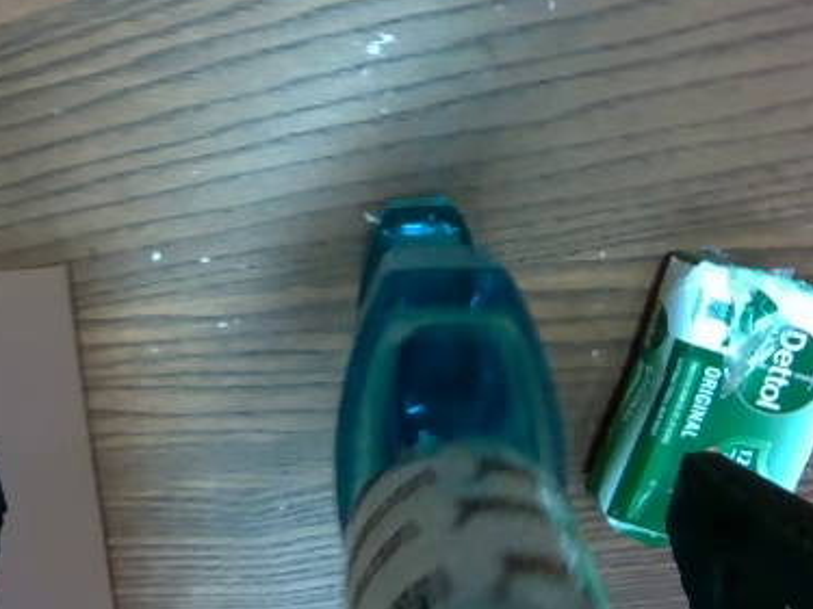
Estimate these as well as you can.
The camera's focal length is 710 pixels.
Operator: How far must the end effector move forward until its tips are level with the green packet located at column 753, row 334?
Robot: ~10.6 cm
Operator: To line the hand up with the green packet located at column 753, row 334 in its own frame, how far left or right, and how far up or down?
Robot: right 12.7 cm; down 4.3 cm
